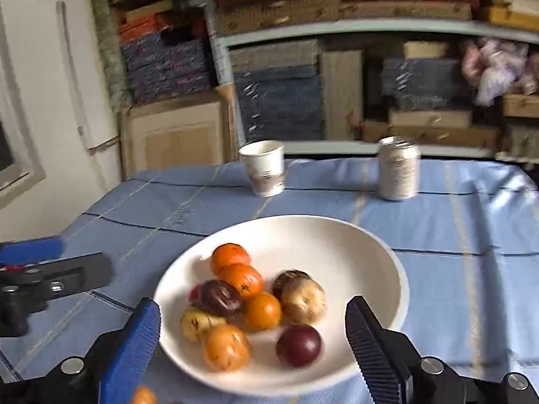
width across the orange near (x=263, y=311)	3 cm
the paper cup near (x=264, y=167) breadth	7 cm
the can near (x=399, y=169) depth estimate	44 cm
